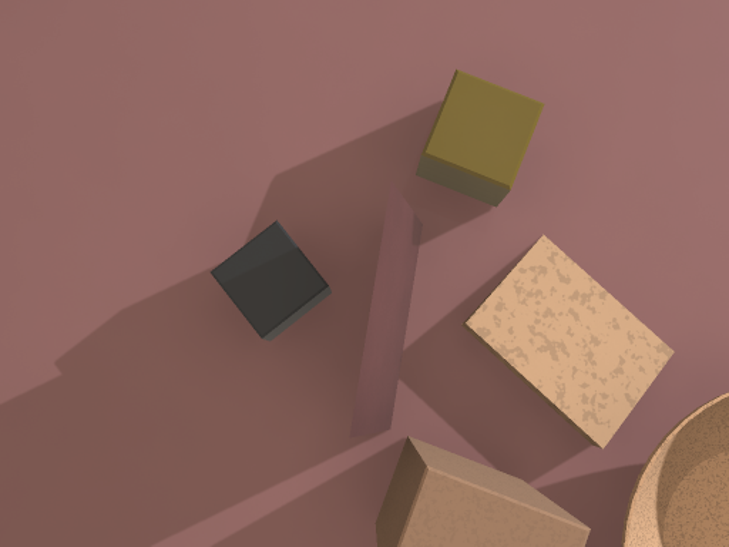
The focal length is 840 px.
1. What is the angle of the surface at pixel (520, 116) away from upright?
Around 90°.
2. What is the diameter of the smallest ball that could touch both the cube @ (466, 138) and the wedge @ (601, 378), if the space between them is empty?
Around 2.2 centimeters.
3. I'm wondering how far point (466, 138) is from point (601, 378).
Around 10.8 centimeters.
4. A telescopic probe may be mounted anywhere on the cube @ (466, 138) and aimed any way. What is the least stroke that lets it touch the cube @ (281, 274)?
Around 5.7 centimeters.
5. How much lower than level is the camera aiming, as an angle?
Around 84°.
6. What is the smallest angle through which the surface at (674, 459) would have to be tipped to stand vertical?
Around 41°.
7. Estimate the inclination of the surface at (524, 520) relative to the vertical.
Around 90°.
